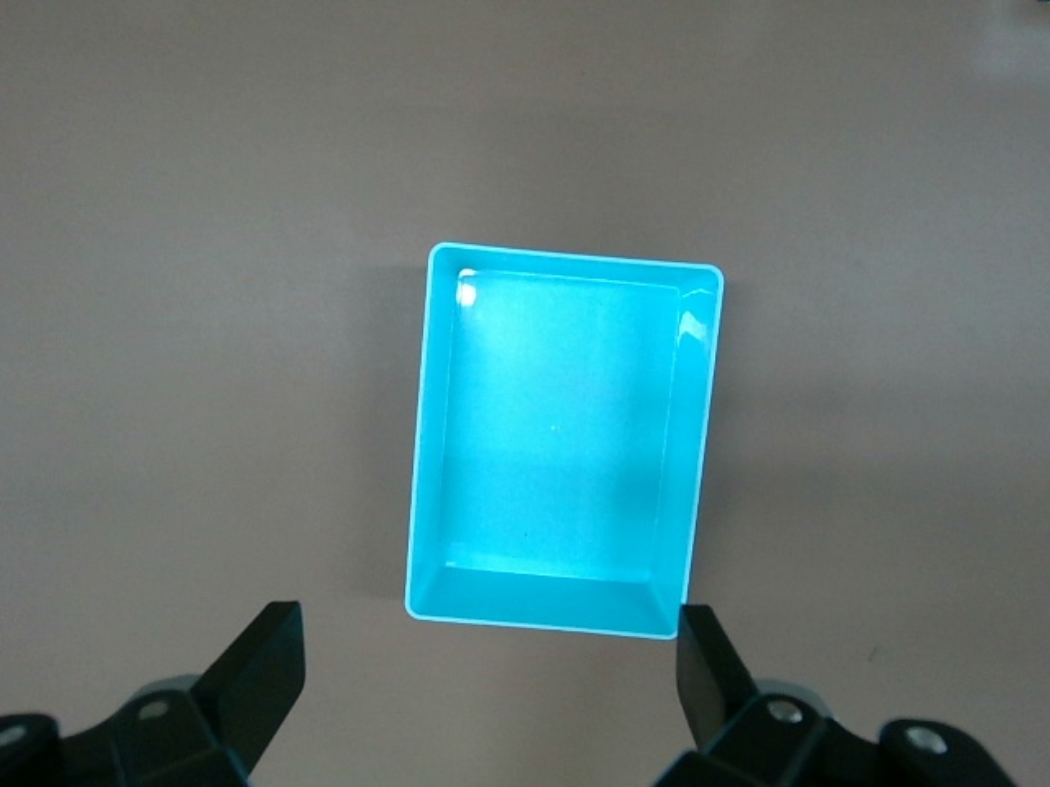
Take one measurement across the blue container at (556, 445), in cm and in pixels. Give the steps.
True span: about 24.6 cm
Edges: (417, 430), (705, 453)
Span in the image = sqrt((705 - 417)^2 + (453 - 430)^2) = 289 px
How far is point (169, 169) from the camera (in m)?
0.606
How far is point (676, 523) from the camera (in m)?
0.582
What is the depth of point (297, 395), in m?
0.629
